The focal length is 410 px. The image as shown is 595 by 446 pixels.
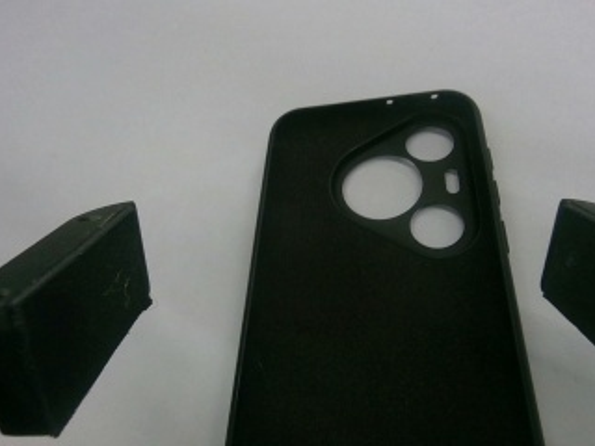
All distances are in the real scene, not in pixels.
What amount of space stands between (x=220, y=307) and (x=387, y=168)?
78mm

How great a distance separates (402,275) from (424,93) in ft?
0.251

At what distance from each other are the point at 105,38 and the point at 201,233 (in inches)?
6.93

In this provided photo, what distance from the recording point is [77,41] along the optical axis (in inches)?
10.27

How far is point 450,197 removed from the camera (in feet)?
0.446

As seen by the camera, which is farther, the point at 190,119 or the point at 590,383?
the point at 190,119

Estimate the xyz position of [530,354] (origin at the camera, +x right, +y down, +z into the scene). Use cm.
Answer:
(6.3, 3.6, 10.6)

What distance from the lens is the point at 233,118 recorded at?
18.7 cm

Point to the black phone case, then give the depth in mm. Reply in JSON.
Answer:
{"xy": [387, 296], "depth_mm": 122}

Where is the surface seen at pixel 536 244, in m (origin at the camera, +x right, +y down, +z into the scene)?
(0.074, 0.007, 0.122)

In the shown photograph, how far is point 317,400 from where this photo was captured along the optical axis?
0.111 metres

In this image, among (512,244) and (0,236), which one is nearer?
(512,244)

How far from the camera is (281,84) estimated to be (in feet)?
0.626

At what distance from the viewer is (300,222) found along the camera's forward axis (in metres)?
0.143

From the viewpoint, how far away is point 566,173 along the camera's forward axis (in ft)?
0.430

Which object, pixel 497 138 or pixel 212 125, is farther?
pixel 212 125

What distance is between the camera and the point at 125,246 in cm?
7.8

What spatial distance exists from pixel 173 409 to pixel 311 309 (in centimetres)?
5.1
